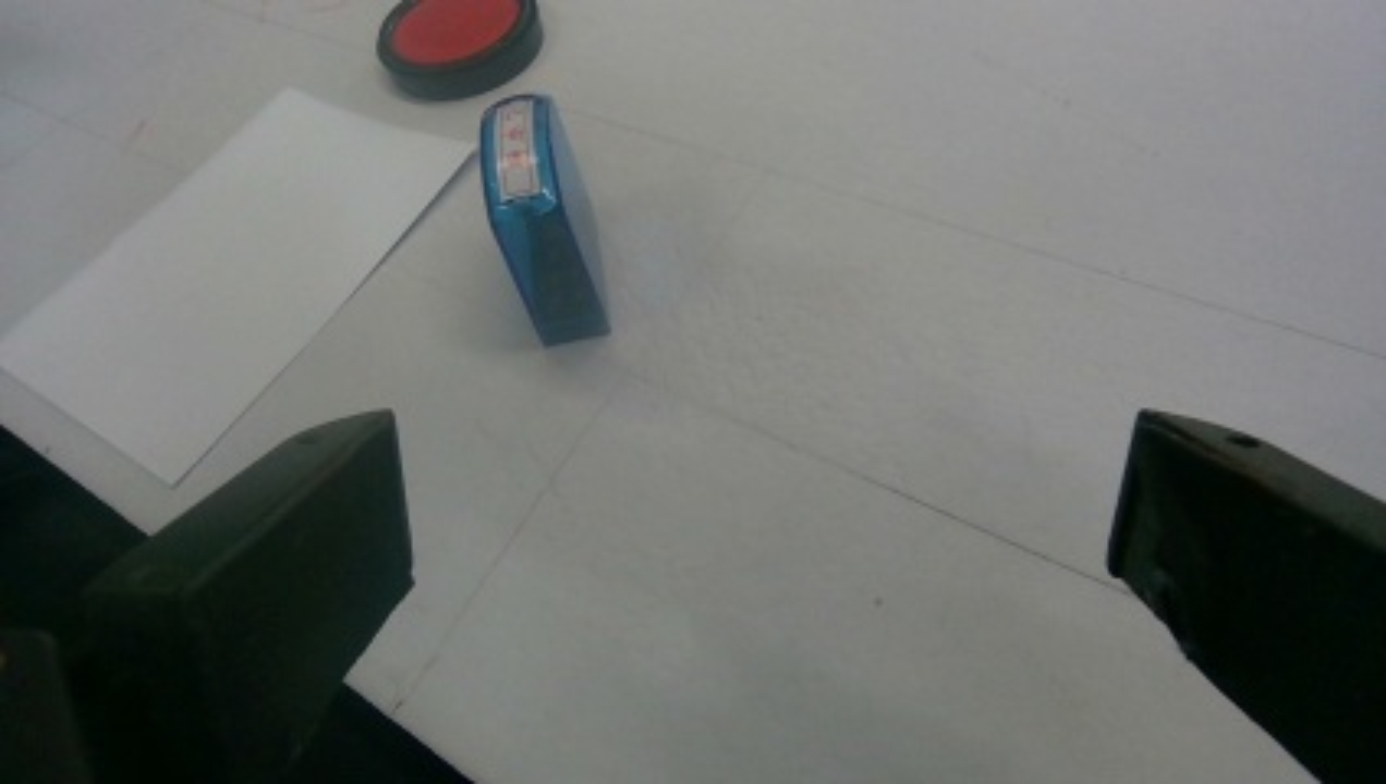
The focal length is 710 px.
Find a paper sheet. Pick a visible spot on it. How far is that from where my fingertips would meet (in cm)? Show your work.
Where the fingertips would meet: pixel (747, 445), depth ~ 11.2 cm
Paper sheet: pixel (165, 334), depth ~ 24.3 cm
Ahead = object depth - fingertip depth = 24.3 - 11.2 = 13.1 cm
Right of the fingertips ~ -19.0 cm
Down from the fingertips ~ -2.8 cm
Straight-line distance = sqrt(ahead**2 + right**2 + down**2) = sqrt(13.1**2 + (-19.0)**2 + (-2.8)**2) = 23.2 cm
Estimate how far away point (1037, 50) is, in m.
0.260
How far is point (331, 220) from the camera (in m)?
0.260
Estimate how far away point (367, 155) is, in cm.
27.7
